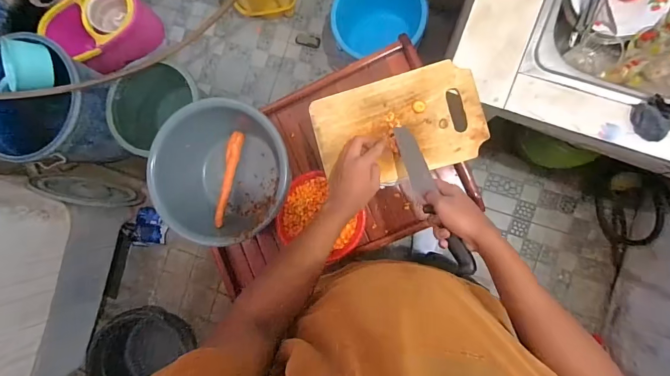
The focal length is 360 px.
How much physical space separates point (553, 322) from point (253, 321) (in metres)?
0.335

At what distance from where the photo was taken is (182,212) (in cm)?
87.2

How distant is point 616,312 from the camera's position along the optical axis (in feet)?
4.342

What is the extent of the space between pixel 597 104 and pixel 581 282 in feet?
3.173

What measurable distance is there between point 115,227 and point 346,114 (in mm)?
1194

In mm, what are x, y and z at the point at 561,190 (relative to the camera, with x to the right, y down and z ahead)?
(907, 11, 1445)

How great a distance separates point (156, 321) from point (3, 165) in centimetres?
116.1

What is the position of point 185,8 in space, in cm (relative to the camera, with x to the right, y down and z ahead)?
(-65.0, -78.1, 157.0)

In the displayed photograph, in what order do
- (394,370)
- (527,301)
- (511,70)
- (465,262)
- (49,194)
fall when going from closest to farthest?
(394,370)
(527,301)
(465,262)
(511,70)
(49,194)

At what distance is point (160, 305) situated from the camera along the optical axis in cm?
151.6

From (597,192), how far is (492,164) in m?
0.420

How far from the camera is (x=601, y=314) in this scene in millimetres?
1367

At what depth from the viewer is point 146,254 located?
1.535 metres

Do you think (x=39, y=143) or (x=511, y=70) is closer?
(x=511, y=70)

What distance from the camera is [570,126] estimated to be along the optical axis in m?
0.743

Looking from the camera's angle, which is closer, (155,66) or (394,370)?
(394,370)

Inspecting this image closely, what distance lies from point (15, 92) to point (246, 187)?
970 mm

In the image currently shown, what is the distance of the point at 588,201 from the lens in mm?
1409

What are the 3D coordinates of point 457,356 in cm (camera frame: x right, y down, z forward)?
(10.1, 13.9, 29.7)

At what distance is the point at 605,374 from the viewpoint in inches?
14.35

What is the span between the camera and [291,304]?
437 millimetres

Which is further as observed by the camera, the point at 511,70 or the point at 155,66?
the point at 155,66

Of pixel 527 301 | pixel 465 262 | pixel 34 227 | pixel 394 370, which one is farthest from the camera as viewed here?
pixel 34 227
